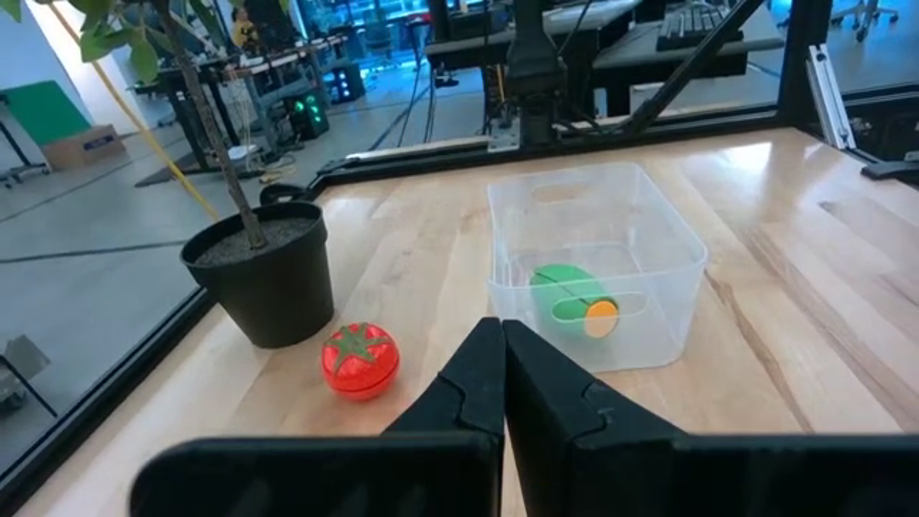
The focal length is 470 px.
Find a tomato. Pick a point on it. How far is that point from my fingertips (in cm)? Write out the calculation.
Where the fingertips would meet: at (506, 344), depth ≈ 11.0 cm
Tomato: at (361, 356), depth ≈ 31.9 cm
Forward = object depth − fingertip depth = 31.9 − 11.0 = 20.9 cm
Right of the fingertips ≈ -8.0 cm
Down from the fingertips ≈ 4.5 cm
Total distance = √(forward² + right² + down²) = √(20.9² + (-8.0)² + 4.5²) = 22.8 cm
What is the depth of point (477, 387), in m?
0.072
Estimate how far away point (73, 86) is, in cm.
498.3
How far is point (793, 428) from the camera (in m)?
0.260
